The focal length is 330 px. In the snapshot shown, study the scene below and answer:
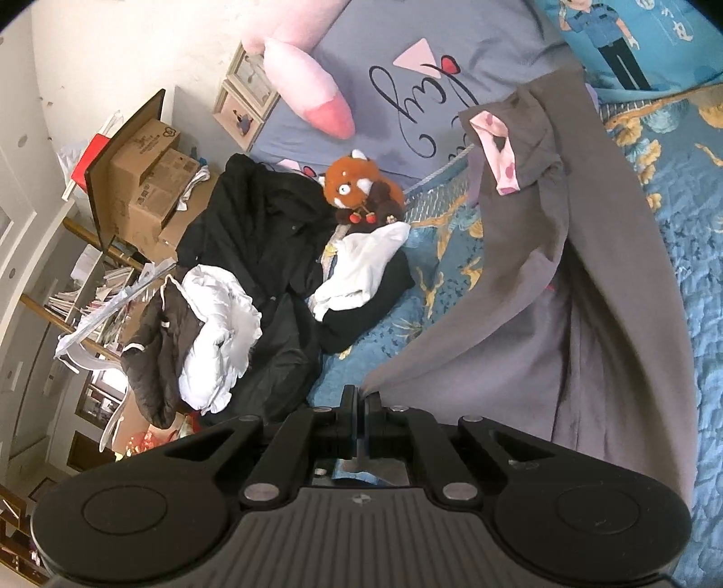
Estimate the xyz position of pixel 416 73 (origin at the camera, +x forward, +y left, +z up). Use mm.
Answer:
(585, -118, 524)

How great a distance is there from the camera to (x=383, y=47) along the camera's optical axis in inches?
22.23

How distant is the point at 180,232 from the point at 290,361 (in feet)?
2.456

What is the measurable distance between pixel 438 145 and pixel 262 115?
2.001ft

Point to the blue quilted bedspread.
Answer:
(678, 235)

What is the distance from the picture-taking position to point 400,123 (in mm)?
713

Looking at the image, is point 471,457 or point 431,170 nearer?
point 471,457

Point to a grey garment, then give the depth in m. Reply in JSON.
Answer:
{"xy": [565, 294], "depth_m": 0.285}

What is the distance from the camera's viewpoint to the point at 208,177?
1139 millimetres

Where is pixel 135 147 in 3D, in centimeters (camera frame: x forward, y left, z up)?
(93.2, 84.9, 62.7)

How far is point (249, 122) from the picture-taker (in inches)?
40.24

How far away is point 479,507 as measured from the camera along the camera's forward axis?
5.2cm

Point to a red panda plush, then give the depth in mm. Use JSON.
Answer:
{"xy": [356, 189], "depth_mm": 752}

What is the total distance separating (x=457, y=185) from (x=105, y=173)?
47.05 inches

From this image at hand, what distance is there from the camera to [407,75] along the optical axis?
60.0 cm

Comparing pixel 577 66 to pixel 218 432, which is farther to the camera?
pixel 577 66

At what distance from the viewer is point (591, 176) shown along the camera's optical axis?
278 millimetres

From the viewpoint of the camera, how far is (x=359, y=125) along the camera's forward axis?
768mm

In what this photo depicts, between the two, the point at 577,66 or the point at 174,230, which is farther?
the point at 174,230

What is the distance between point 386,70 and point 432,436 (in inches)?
31.10
